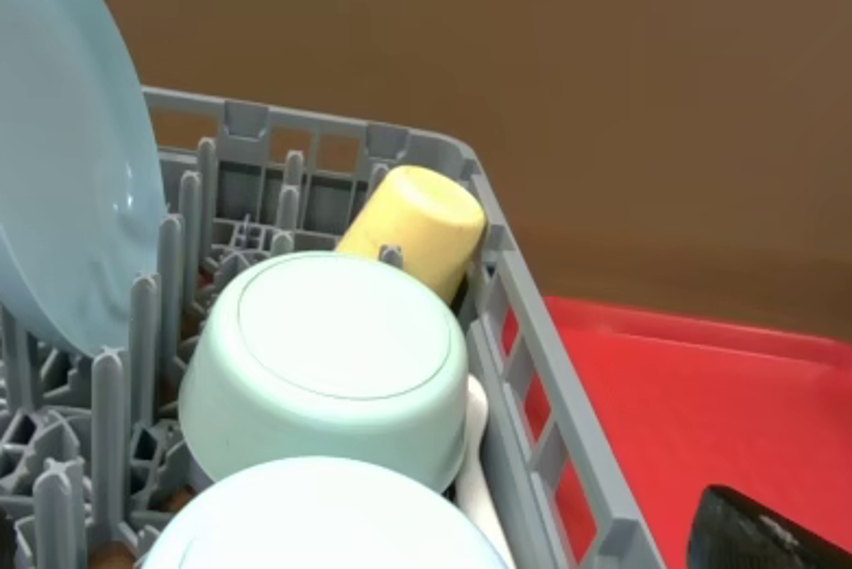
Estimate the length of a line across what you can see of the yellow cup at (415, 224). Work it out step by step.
Real size: about 5.9 cm
Endpoints: (367, 202), (474, 251)
Size in pixels = sqrt((474 - 367)^2 + (251 - 202)^2) = 118 px
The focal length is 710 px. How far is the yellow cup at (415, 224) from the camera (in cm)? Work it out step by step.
Distance = focal length * real size / size in pixels = 710 * 5.9 / 118 = 35.5 cm
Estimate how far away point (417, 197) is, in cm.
35.1
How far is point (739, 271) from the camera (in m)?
0.600
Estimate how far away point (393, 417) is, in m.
0.233
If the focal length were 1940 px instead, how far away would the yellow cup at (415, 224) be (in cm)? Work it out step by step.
Distance = focal length * real size / size in pixels = 1940 * 5.9 / 118 = 97.0 cm
